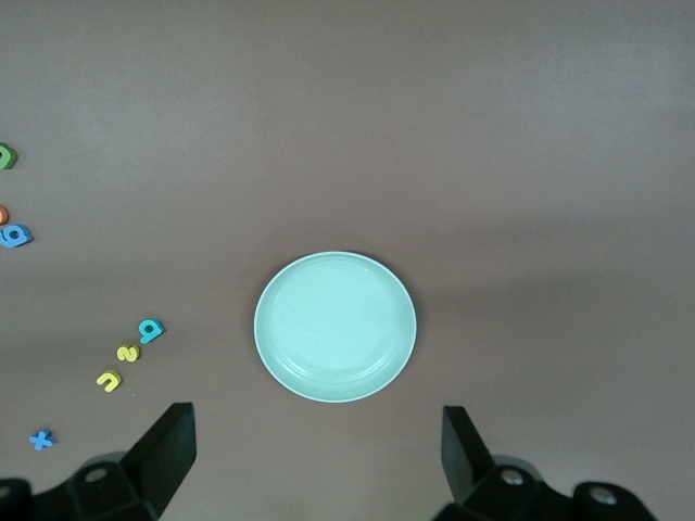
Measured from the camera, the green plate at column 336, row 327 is 0.534 metres away.
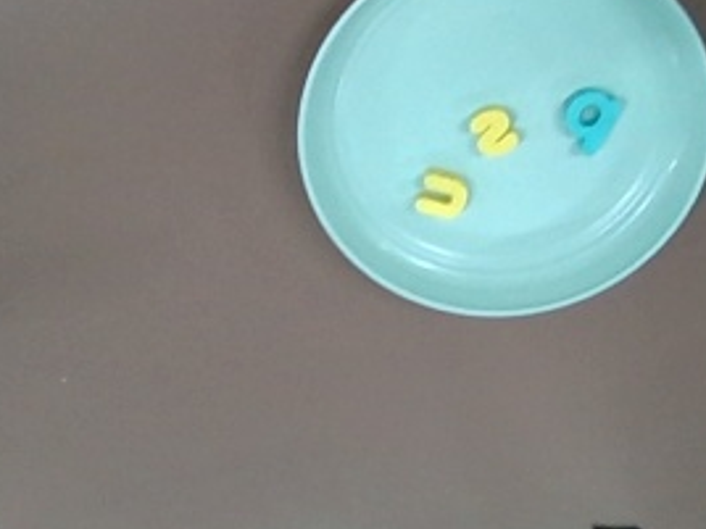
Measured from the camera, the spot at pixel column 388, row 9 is 0.462 metres away.
